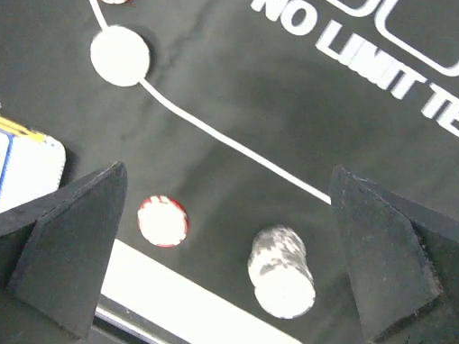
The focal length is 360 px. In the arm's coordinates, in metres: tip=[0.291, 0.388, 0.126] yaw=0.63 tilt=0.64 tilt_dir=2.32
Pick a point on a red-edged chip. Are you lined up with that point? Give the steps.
Red-edged chip: pixel (163, 224)
Where the gripper would land if lowered vertically: (244, 113)
Gap right in the image: about -0.066 m
Gap up in the image: about -0.093 m
Image right, in the arm's axes = (cos(yaw), sin(yaw)) = (cos(0.63), sin(0.63)) = (0.808, 0.589)
Image up, in the arm's axes = (-sin(yaw), cos(yaw)) = (-0.589, 0.808)
Move = gap right * image right + gap up * image up = -0.066 * (0.808, 0.589) + (-0.093) * (-0.589, 0.808) = (0.001, -0.114) m
Target = tip + move = (0.291, 0.388) + (0.001, -0.114) = (0.292, 0.274) m
Length of the move = sqrt(0.001^2 + (-0.114)^2) = 0.114 m
Lined up (within 0.02 m)? 0.114 >= 0.02, so no
